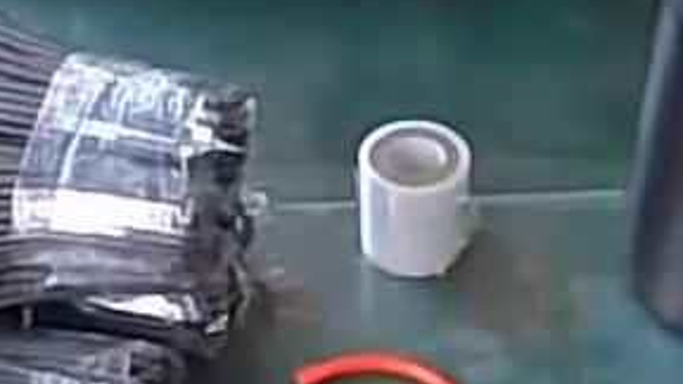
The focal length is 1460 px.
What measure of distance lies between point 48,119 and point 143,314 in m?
0.100

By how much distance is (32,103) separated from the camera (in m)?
0.550

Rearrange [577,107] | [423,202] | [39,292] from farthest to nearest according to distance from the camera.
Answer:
[577,107] > [423,202] > [39,292]

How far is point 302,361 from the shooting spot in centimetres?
63.1

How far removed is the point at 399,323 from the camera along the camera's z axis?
2.151ft

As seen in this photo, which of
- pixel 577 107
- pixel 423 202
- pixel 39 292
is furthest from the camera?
pixel 577 107

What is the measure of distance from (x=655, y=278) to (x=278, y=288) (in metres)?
0.165

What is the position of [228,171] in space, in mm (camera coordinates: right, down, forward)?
(-41, -7, 543)

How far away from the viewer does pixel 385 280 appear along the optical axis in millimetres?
675

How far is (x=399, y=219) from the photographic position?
63.8cm

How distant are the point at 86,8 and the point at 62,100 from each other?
281 millimetres

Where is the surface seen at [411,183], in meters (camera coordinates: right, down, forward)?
(0.030, -0.004, 0.632)

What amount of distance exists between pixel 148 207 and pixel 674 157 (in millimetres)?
214

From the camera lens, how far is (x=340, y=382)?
0.605 m

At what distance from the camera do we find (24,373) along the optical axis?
55.8 centimetres

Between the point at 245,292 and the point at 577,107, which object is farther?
the point at 577,107

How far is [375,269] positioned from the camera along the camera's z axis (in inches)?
26.32

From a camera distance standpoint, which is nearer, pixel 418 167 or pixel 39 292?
pixel 39 292

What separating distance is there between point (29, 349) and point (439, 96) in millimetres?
280

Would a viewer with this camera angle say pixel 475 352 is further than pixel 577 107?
No

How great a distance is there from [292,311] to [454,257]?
2.92 inches

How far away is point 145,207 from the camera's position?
521mm

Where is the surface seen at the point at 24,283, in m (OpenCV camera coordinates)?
(-0.119, 0.034, 0.568)
